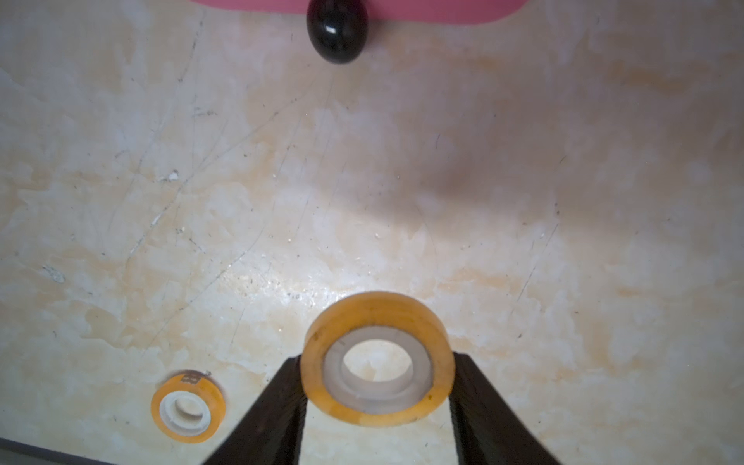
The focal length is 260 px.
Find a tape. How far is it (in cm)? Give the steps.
Location: (391, 317)
Edges: (301, 364), (452, 354)
Span in pixels = √((452 - 301)² + (364 - 354)²) = 151 px
Physical span ≈ 5.0 cm
Distance = focal length · physical span / span in pixels = 260 · 5.0 / 151 = 8.6 cm
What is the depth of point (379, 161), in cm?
17.4
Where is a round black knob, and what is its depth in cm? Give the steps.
Location: (337, 18)
Edges: (308, 31), (367, 31)
Span in pixels = 367 - 308 = 59 px
Physical span ≈ 3.0 cm
Distance = focal length · physical span / span in pixels = 260 · 3.0 / 59 = 13.2 cm
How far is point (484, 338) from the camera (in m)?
0.196
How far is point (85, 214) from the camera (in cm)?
18.3
